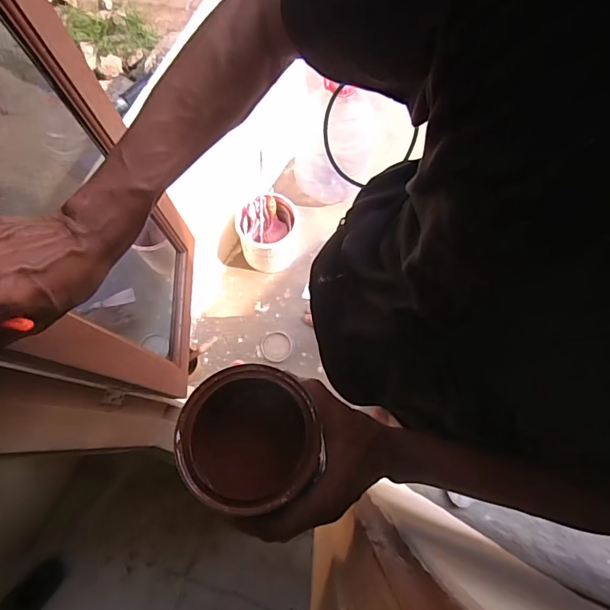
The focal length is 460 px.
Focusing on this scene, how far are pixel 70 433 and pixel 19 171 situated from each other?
807 millimetres

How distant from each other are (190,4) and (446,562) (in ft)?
6.776

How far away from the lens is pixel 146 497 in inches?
53.42

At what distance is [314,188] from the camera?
5.039 ft

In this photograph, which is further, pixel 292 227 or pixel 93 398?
pixel 292 227

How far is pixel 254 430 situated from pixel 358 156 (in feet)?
3.454

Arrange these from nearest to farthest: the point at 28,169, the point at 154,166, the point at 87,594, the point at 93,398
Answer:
1. the point at 154,166
2. the point at 93,398
3. the point at 28,169
4. the point at 87,594

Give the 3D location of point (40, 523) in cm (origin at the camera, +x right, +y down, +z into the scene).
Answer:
(-73.9, 61.0, 128.1)

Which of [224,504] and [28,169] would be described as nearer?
[224,504]

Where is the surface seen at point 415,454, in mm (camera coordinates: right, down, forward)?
(99, 133, 409)

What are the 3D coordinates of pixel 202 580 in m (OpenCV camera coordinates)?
(-0.295, 0.796, 1.324)

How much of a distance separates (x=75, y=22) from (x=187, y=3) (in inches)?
17.00

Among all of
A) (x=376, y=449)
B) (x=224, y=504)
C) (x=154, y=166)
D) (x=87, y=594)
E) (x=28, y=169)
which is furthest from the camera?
(x=87, y=594)

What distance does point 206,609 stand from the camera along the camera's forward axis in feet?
4.276

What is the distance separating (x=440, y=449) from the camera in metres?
0.416

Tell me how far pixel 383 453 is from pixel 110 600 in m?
1.313

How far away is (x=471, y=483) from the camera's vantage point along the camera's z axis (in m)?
0.414

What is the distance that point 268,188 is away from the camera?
161.0 cm

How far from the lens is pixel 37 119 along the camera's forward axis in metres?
1.224

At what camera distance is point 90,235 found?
1.102 ft

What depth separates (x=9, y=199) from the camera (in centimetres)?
118.1

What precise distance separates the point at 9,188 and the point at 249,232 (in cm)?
63.0

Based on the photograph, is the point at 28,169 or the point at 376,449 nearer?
the point at 376,449
